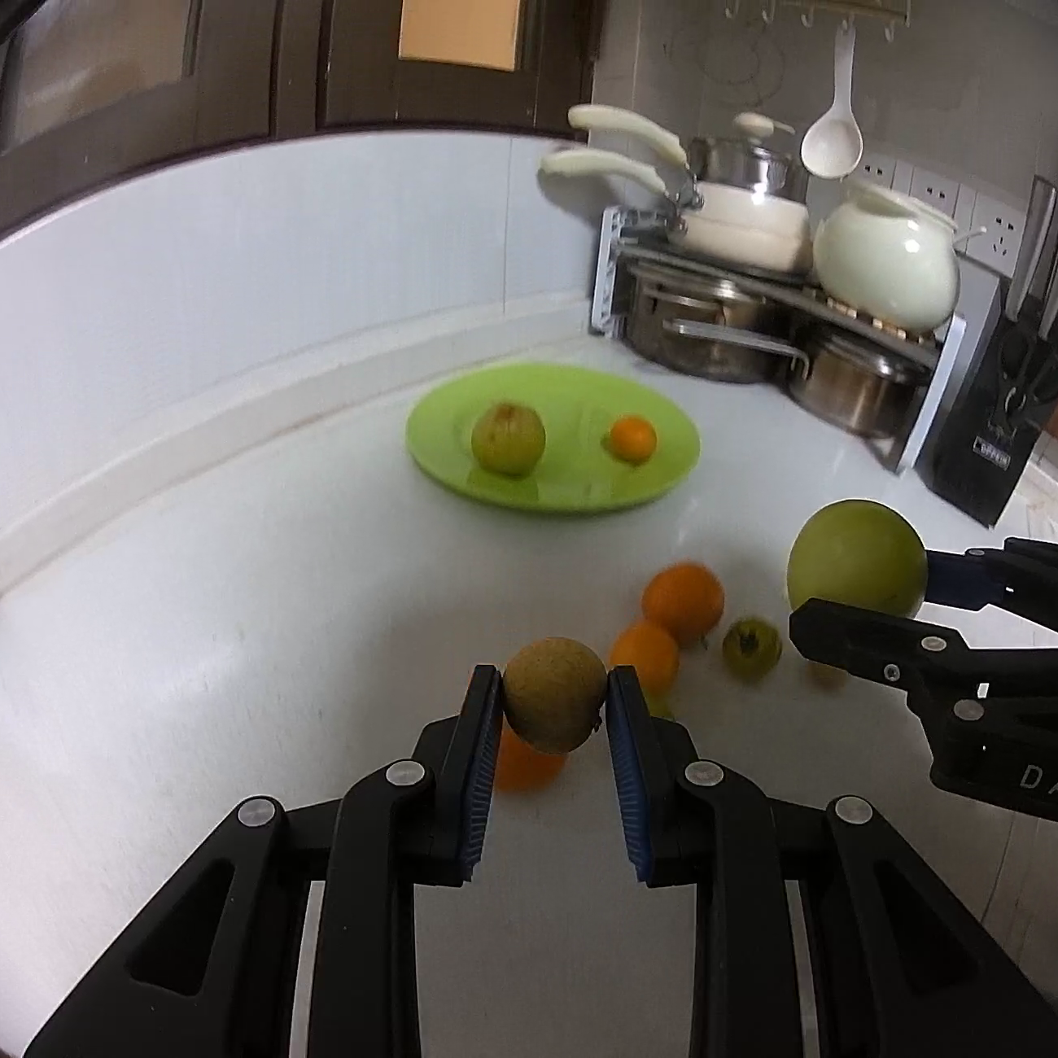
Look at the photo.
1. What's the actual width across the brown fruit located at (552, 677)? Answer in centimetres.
Approx. 2.3 cm.
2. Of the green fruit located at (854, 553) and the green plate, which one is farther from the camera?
The green plate.
